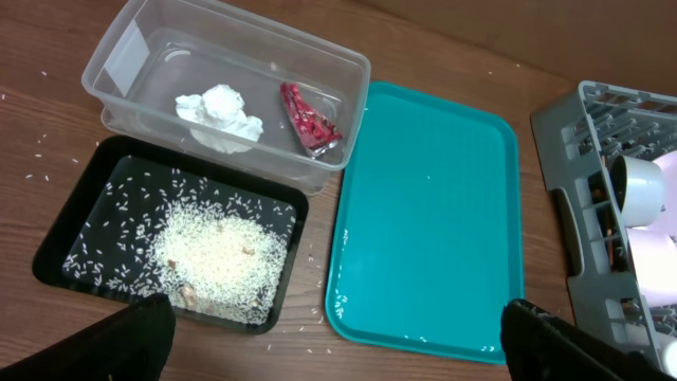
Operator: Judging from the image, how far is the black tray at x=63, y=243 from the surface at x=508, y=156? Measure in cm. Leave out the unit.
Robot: 66.6
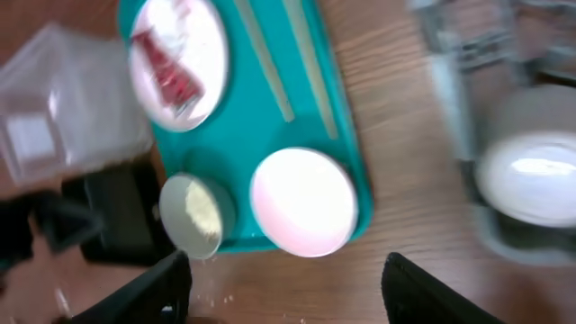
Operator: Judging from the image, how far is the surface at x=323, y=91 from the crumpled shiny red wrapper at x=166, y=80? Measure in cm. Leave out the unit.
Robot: 23.0
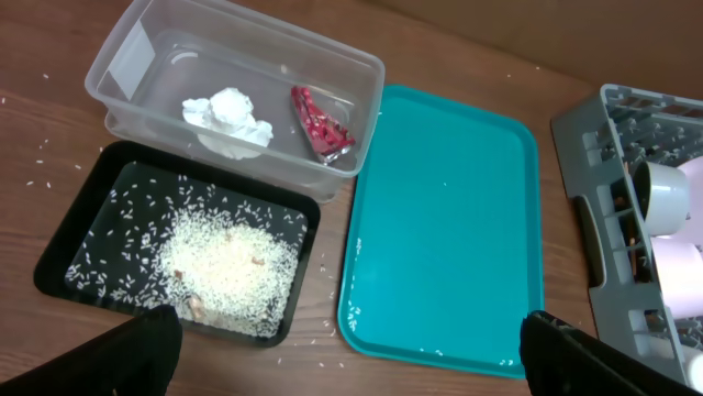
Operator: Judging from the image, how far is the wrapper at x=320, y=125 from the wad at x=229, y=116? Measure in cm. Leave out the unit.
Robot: 12.4
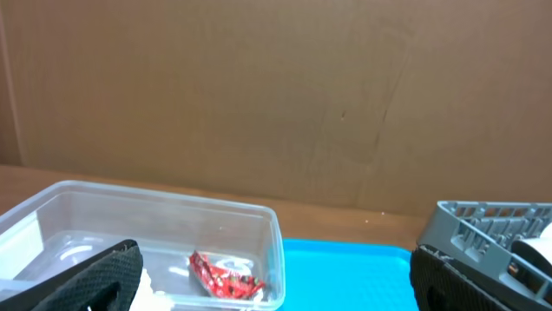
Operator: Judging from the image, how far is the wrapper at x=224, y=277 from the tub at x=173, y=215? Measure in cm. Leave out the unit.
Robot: 12.0
